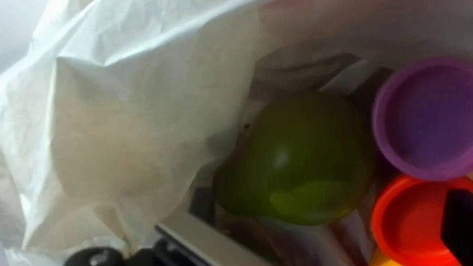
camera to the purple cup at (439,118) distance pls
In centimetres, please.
Somewhere near 17.3 centimetres.
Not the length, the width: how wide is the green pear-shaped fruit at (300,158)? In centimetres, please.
Looks like 6.5 centimetres.
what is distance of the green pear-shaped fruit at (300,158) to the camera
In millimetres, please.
I'd say 180 millimetres.
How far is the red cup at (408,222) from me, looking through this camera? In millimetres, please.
Around 198 millimetres.
